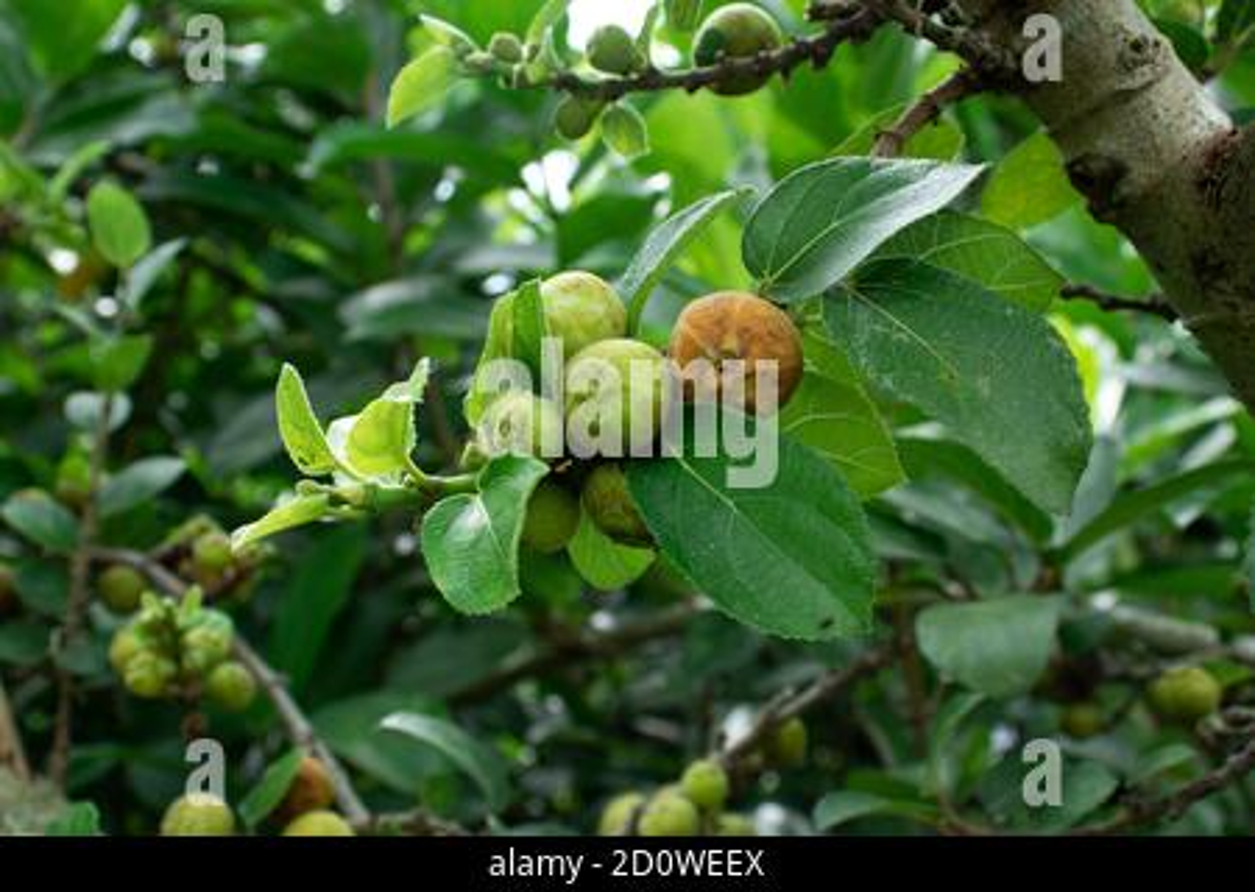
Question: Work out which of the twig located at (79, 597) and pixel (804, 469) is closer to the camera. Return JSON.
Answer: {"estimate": "pixel (804, 469)"}

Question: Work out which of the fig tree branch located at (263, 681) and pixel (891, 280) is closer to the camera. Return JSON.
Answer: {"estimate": "pixel (891, 280)"}

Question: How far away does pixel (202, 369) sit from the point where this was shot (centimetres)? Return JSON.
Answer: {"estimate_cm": 123.0}

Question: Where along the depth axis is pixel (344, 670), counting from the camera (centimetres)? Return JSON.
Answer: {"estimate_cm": 109.8}

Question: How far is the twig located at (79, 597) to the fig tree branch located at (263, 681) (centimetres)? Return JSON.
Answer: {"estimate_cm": 9.8}

